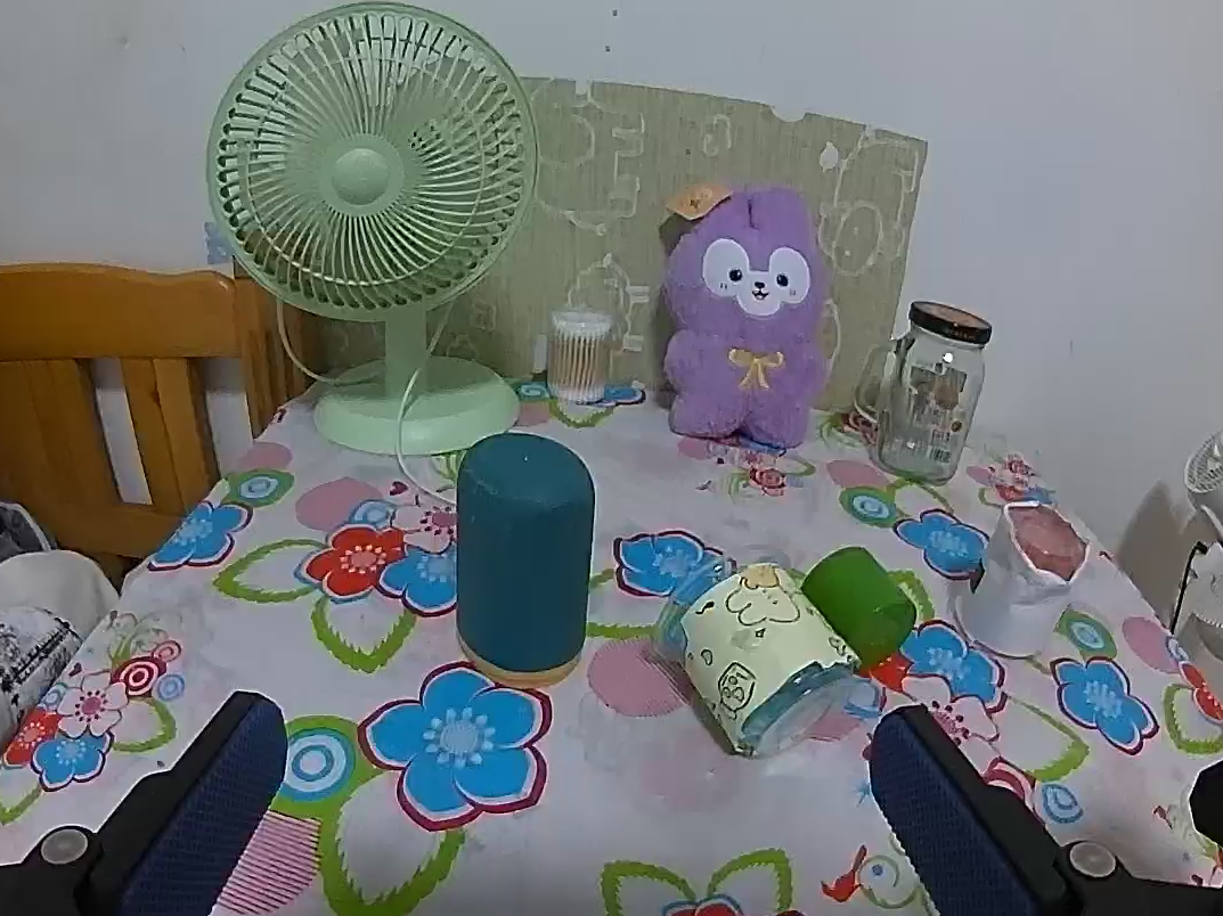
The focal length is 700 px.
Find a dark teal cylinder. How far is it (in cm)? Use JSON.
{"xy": [526, 491], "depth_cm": 28.3}
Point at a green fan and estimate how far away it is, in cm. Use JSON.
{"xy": [374, 147], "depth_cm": 36.5}
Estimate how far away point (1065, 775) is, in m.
0.274
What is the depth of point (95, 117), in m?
0.520
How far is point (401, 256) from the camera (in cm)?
41.0
